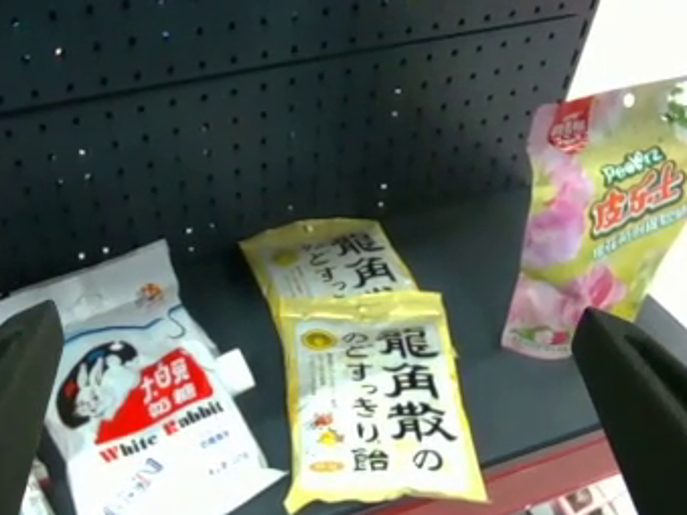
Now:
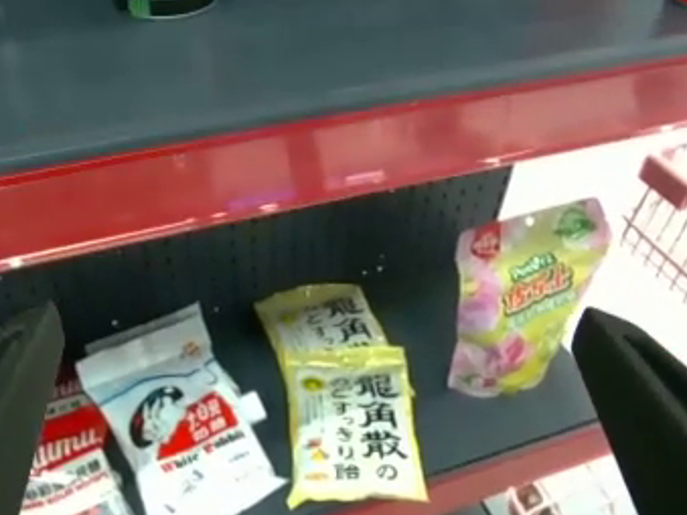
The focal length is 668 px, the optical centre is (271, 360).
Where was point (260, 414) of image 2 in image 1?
[245, 382]
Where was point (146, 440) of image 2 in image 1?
[81, 416]
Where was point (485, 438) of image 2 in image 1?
[558, 414]
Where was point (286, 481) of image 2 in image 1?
[283, 474]
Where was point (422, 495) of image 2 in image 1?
[478, 492]
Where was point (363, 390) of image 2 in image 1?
[389, 348]
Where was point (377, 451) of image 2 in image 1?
[413, 430]
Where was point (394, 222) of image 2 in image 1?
[423, 132]
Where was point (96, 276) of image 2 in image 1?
[18, 193]
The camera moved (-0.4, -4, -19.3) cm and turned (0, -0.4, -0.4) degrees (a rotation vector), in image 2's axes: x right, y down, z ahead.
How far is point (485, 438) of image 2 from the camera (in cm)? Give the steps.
Match in image 1: (558, 414)
Lens distortion: small
Corrected for the turn = (558, 414) rotated by (0, 0.4, 0.4) degrees = (563, 416)
Shift in x = 563 - 485 = 78 px
Pixels from centre = 563 - 271 = 292 px
Depth = (focal length * move right - pixels from centre * move ahead) / shift = (668 * (-0.4) - 292 * (-19.3)) / 78 = (-267.2 - (-5635.6)) / 78 = 5368.4 / 78 = 68.8 cm
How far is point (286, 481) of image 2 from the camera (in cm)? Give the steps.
Match in image 1: (283, 474)
Lens distortion: small
Corrected for the turn = (283, 474) rotated by (0, 0.4, 0.4) degrees = (287, 474)
Shift in y = 474 - 481 = -7 px, too small to triangulate
Depth by eye: about 63.6 cm
